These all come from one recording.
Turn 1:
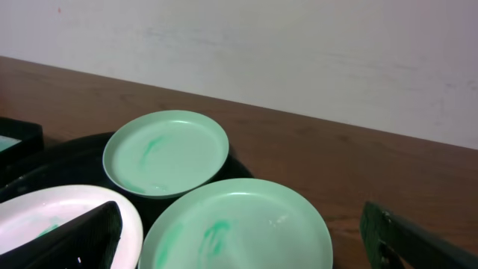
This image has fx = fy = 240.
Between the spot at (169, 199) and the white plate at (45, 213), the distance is 14.0 cm.
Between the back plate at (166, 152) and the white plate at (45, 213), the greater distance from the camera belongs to the back plate.
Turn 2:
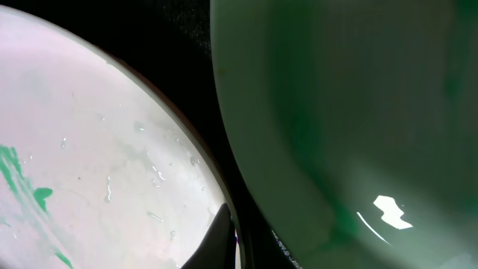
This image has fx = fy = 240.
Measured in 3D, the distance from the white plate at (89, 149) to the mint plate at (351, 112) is 10.2 cm.
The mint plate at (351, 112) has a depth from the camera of 7.3 cm.
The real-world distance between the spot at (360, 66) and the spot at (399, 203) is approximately 5.0 cm.
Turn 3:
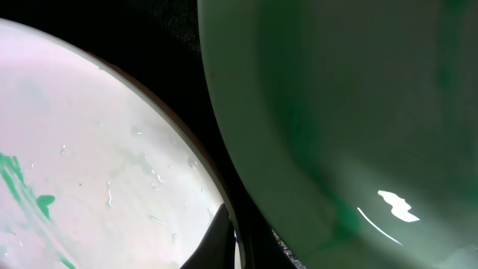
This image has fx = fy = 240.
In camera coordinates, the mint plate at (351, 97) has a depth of 7.1 cm.
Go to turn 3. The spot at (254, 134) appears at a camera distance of 7.8 cm.
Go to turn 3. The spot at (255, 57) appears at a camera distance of 7.1 cm.
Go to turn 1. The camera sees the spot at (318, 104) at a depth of 57.6 cm.
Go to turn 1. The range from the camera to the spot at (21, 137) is 38.0 cm.
